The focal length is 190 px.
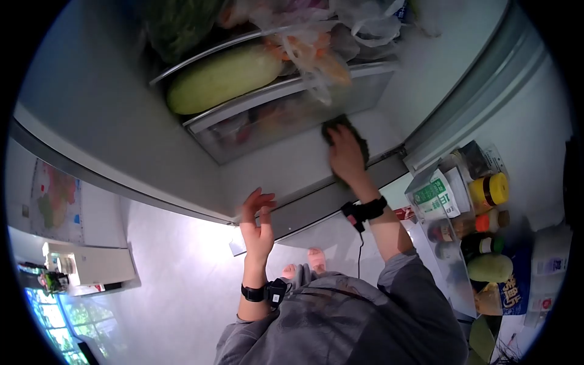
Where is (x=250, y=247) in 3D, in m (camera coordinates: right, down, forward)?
(-0.073, 0.117, 0.322)

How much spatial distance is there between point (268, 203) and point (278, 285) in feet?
0.558

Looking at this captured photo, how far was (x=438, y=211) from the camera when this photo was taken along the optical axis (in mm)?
280

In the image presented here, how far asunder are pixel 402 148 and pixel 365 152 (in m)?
0.157

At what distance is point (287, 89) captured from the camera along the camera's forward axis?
282 millimetres

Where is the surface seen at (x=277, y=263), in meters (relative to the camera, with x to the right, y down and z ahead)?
(-0.095, 0.561, 1.217)

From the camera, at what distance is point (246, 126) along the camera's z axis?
1.231 ft

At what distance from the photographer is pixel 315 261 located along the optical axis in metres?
1.167

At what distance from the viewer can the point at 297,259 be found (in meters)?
1.243

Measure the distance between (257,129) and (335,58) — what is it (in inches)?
9.65

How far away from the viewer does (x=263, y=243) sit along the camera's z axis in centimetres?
31.7

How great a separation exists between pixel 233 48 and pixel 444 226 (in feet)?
1.547

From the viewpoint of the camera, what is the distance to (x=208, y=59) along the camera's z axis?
18.8 centimetres

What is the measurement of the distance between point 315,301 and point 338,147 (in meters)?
0.327

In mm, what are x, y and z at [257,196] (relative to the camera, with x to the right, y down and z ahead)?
(-59, 23, 320)

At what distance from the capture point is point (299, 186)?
1.416 ft

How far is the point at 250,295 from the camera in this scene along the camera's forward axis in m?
0.326
